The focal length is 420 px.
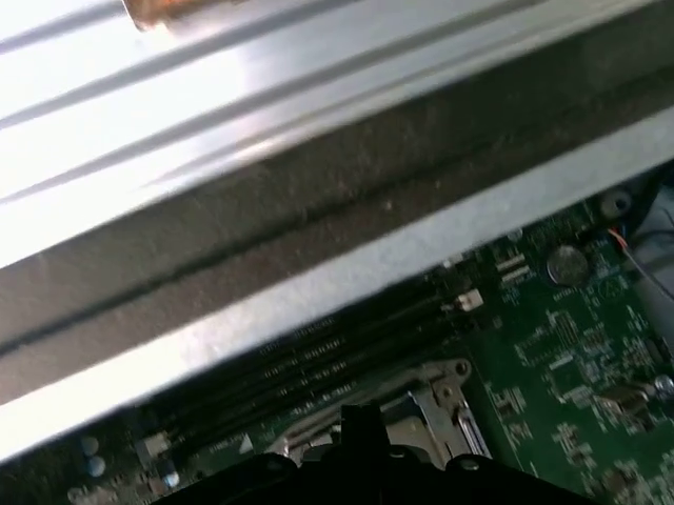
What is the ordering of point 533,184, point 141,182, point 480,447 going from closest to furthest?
point 533,184
point 480,447
point 141,182

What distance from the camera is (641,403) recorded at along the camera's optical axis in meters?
0.18

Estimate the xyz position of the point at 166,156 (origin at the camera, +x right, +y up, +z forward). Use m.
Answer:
(-0.090, 0.053, 0.218)

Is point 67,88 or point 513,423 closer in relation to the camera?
point 513,423

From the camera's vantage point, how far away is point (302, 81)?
0.741 feet

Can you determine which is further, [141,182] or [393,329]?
[141,182]

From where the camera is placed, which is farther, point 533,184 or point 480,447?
point 480,447

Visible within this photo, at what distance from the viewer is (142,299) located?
4.3cm

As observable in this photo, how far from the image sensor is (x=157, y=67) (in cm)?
22.2

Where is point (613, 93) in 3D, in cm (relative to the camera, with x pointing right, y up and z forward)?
(3.3, 2.0, 4.9)

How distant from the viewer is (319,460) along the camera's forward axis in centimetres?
10.7

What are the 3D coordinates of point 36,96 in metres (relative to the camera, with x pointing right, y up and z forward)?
(-0.159, 0.085, 0.217)

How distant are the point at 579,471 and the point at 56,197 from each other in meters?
0.29

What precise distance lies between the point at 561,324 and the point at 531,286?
2.3 centimetres

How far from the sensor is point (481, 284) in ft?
0.65

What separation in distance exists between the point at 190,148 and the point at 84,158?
55mm

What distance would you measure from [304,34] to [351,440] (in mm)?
210

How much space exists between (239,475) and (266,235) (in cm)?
7.3

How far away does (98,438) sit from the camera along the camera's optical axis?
0.586 ft

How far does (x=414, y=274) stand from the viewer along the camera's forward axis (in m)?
0.05

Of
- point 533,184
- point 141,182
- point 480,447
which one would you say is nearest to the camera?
point 533,184

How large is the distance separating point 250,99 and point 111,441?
17.9 cm

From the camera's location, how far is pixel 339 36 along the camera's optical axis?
23.0 centimetres
